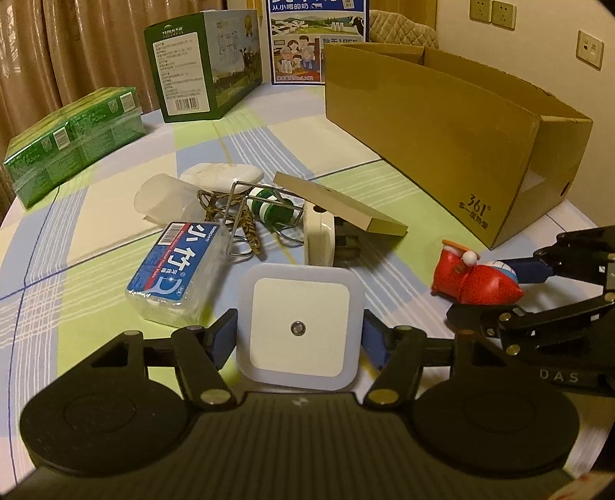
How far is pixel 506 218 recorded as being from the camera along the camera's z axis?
0.193m

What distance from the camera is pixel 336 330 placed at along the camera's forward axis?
129 millimetres

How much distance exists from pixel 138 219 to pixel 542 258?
0.361m

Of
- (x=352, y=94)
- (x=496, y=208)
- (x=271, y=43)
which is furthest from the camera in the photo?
(x=271, y=43)

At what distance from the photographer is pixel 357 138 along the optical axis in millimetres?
377

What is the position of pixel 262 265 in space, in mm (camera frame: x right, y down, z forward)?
(-19, 10, 140)

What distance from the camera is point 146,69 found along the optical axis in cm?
101.3

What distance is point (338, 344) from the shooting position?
128 millimetres

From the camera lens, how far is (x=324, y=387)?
124mm

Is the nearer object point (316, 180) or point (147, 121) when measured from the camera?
point (316, 180)

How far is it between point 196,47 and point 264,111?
172 millimetres

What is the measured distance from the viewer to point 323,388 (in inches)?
4.90

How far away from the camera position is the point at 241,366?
0.132 metres

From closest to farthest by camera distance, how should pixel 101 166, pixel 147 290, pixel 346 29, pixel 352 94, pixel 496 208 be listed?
pixel 147 290 < pixel 496 208 < pixel 352 94 < pixel 101 166 < pixel 346 29

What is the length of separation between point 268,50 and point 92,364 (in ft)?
2.249

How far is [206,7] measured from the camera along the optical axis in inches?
38.41

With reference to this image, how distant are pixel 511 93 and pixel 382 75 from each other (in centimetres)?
21.9

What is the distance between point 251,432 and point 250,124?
45.7 cm

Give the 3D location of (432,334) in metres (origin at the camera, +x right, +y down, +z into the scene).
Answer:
(0.089, 0.060, 0.171)

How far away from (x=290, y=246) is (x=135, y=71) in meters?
1.352

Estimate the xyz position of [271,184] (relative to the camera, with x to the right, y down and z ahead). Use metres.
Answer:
(-0.031, -0.065, 0.305)

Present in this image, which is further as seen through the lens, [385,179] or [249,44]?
[249,44]

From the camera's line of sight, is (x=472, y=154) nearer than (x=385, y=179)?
Yes
